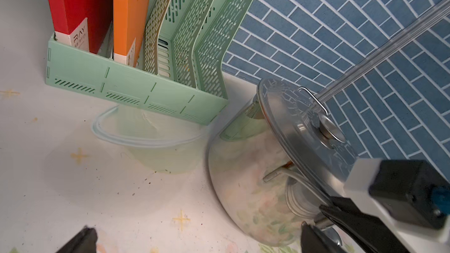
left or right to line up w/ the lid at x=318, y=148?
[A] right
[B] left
A
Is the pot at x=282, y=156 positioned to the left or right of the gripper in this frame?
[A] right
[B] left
A
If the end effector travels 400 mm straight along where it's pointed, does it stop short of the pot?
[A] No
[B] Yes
A
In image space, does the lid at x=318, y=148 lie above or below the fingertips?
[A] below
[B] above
B
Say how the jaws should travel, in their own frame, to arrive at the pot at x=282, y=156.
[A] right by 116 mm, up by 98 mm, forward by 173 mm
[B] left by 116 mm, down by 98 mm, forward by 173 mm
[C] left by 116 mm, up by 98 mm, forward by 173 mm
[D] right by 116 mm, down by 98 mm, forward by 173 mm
D
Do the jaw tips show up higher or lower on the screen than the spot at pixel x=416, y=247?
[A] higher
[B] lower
A
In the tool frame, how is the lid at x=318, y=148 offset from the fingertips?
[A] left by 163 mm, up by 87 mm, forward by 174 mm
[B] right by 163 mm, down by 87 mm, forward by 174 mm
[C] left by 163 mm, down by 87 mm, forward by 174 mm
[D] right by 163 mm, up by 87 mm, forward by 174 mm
B
